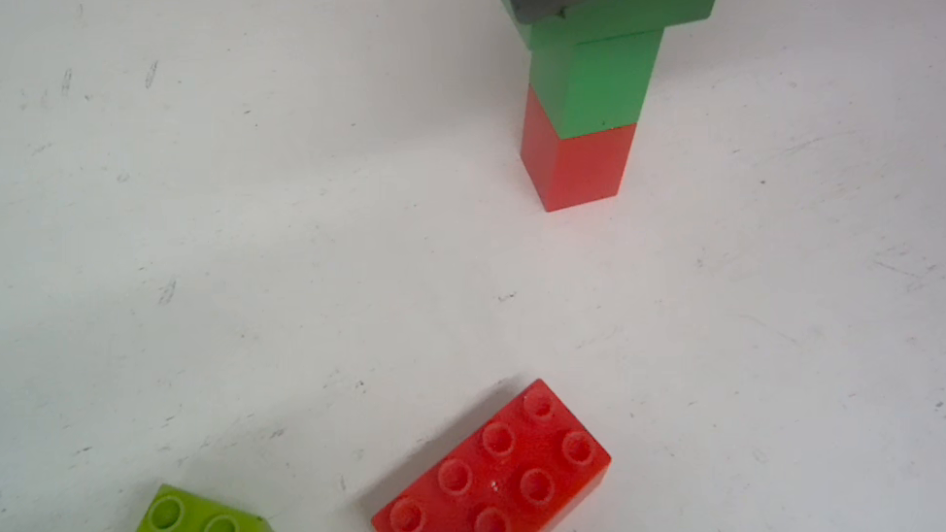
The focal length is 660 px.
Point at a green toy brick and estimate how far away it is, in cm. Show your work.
Location: (591, 78)
Edges: (537, 95), (649, 78)
Apparent span = sqrt((649 - 537)**2 + (95 - 78)**2) = 113 px
Real span ~ 3.9 cm
Distance from the camera = focal length * real span / apparent span = 660 * 3.9 / 113 = 22.8 cm
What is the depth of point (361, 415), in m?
0.21
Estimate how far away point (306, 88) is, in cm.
30.0
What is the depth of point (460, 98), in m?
0.30
